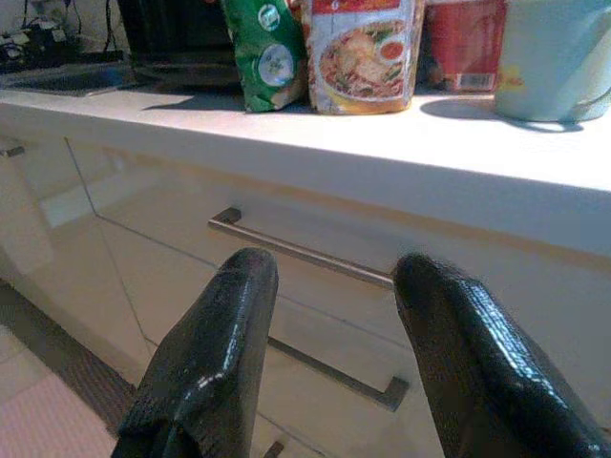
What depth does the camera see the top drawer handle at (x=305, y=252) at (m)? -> ~0.315 meters
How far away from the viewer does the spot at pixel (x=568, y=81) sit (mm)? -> ~265 millimeters
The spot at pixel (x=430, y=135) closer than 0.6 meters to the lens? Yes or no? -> yes
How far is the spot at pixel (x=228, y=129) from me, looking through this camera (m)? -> ~0.337 meters
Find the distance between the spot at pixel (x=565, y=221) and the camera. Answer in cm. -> ~19.8 centimeters
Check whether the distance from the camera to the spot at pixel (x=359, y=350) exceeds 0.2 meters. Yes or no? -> yes
